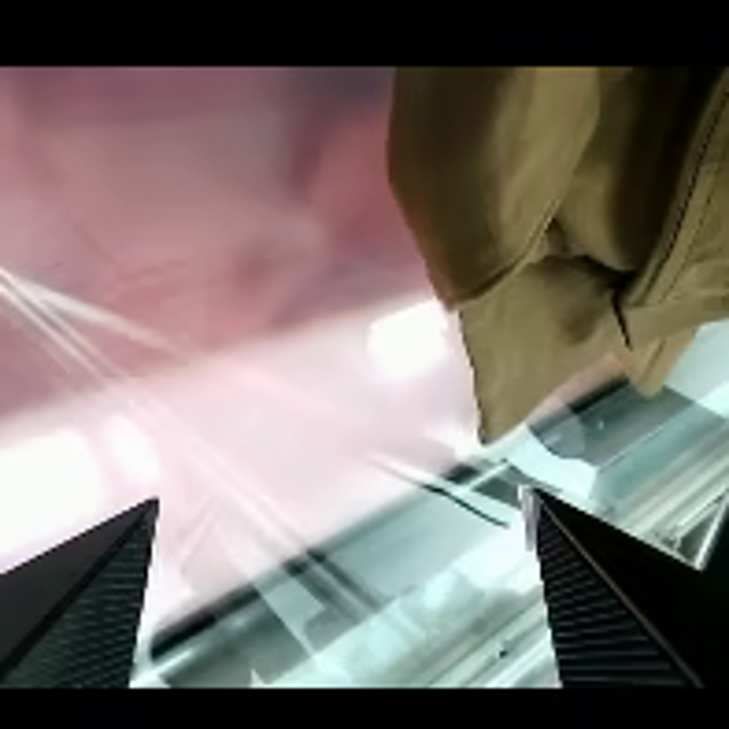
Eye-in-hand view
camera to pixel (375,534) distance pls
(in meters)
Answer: 0.338 meters
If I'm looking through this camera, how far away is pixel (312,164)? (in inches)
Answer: 8.6 inches
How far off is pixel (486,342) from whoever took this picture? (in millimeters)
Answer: 310 millimeters
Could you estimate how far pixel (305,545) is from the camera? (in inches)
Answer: 12.1 inches
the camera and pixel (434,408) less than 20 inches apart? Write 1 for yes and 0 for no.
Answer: 1
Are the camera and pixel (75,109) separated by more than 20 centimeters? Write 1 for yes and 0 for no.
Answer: 0
